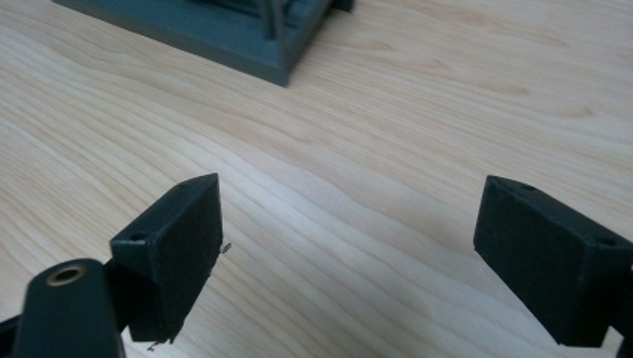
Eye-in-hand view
Input: Let me know the depth of pixel 439,114. Use centimeters. Answer in a sentence.
Output: Measured from the camera, pixel 439,114 is 17.6 centimetres away.
Input: does the camera sit more than 10 centimetres from pixel 306,64
Output: yes
Input: how far away is pixel 164,127 from the camera in this shot
Use centimeters. Answer in a sentence.
Output: The z-distance from the camera to pixel 164,127 is 17.9 centimetres.
Input: please estimate depth for pixel 100,105
Use centimeters. Answer in a sentence.
Output: The depth at pixel 100,105 is 19.2 centimetres.
